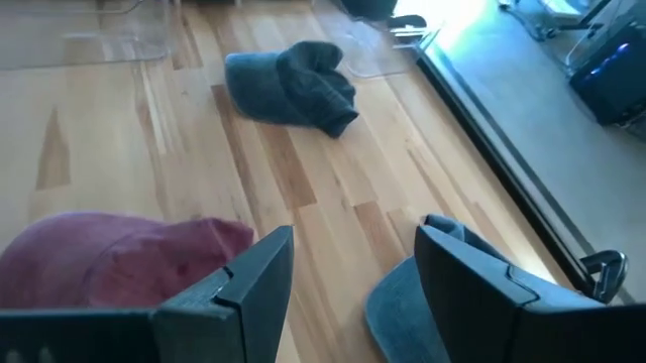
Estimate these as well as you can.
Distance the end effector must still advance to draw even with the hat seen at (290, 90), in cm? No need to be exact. ~39 centimeters.
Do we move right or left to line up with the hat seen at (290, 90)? Left.
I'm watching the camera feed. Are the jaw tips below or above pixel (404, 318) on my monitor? Above.
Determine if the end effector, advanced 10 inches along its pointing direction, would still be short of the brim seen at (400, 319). Nope.
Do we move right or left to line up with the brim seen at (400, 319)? Right.
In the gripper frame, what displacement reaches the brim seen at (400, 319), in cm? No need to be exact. Right: 6 centimeters, then down: 20 centimeters, then forward: 18 centimeters.
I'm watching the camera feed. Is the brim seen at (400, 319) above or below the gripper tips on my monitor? Below.
